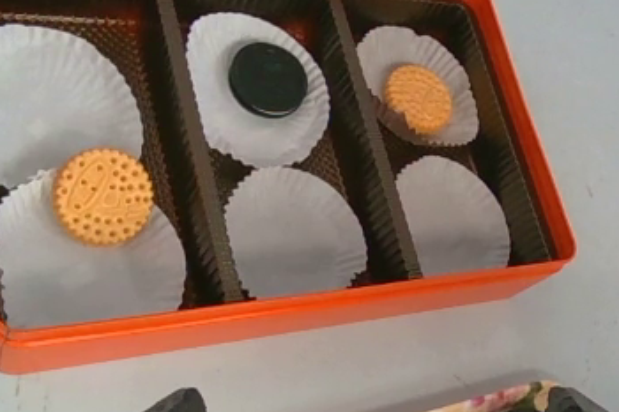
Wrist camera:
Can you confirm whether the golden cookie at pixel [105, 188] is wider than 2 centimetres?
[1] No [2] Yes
2
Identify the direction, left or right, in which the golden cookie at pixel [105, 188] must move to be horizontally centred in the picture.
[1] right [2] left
1
